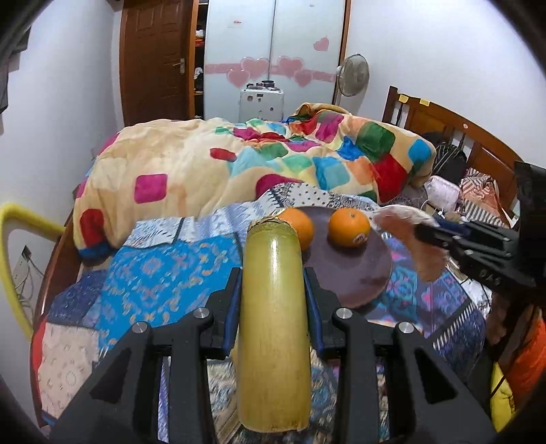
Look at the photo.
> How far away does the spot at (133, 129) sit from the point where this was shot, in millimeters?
583 millimeters
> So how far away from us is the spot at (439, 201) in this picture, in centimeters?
76.6 centimeters
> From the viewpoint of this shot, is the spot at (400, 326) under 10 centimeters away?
yes
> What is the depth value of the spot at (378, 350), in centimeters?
6.2 centimeters
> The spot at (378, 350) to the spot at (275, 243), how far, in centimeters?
7.3 centimeters
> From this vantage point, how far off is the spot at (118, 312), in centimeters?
19.0 centimeters
